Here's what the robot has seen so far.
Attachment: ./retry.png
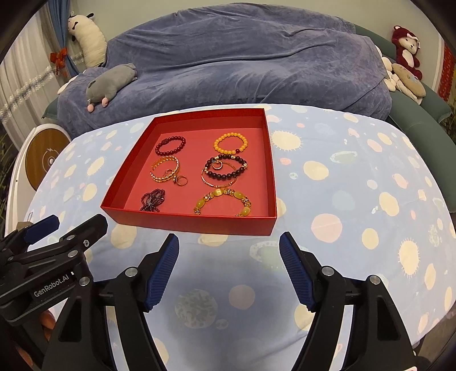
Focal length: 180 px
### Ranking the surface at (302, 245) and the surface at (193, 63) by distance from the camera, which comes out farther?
the surface at (193, 63)

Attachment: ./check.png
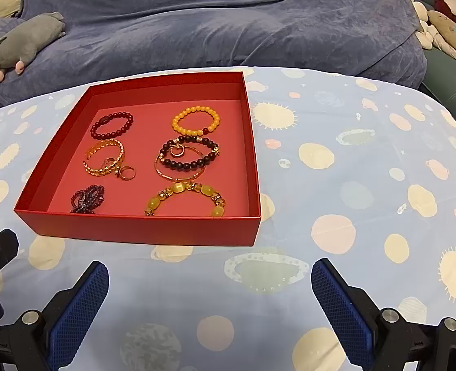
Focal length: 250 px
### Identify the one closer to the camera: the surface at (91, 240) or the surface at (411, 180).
the surface at (91, 240)

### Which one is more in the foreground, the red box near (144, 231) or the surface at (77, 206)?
the red box near (144, 231)

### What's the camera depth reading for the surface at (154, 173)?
280 millimetres

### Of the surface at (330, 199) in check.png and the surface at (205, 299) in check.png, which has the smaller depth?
the surface at (205, 299) in check.png

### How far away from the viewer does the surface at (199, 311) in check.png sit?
187 millimetres

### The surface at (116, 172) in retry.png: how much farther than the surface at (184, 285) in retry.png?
135 millimetres

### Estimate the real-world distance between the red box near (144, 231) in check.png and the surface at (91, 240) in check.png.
71 millimetres

